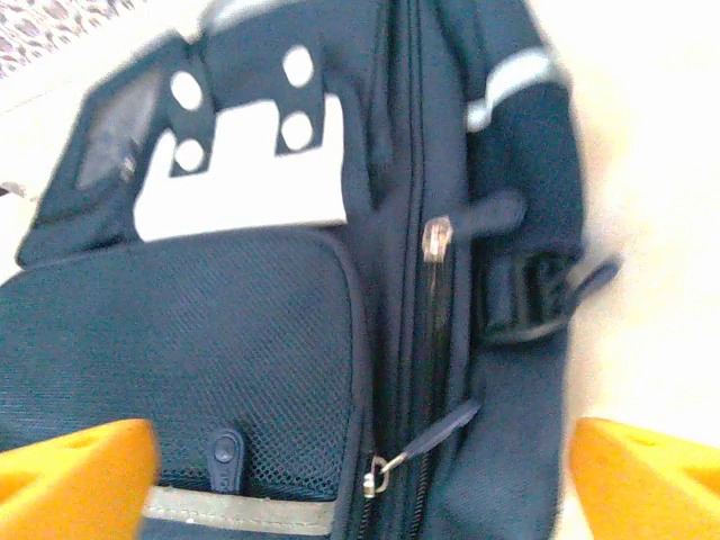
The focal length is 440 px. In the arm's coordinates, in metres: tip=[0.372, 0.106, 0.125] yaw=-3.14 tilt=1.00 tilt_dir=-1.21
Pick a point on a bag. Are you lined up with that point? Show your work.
Bag: at (341, 379)
Going straight down, the gripper lands at: (467, 462)
Offset right in the image ~ -0.034 m
Offset up in the image ~ 0.027 m
Image right, in the arm's axes = (cos(yaw), sin(yaw)) = (cos(-3.14), sin(-3.14)) = (-1.000, -0.002)
Image up, in the arm's axes = (-sin(yaw), cos(yaw)) = (0.002, -1.000)
Move = offset right * image right + offset up * image up = -0.034 * (-1.000, -0.002) + 0.027 * (0.002, -1.000) = (0.034, -0.027) m
Goal = tip + move = (0.372, 0.106) + (0.034, -0.027) = (0.406, 0.079) m
Length of the move = sqrt(0.034**2 + (-0.027)**2) = 0.043 m
Lined up (within 0.02 m)? 0.043 >= 0.02, so no
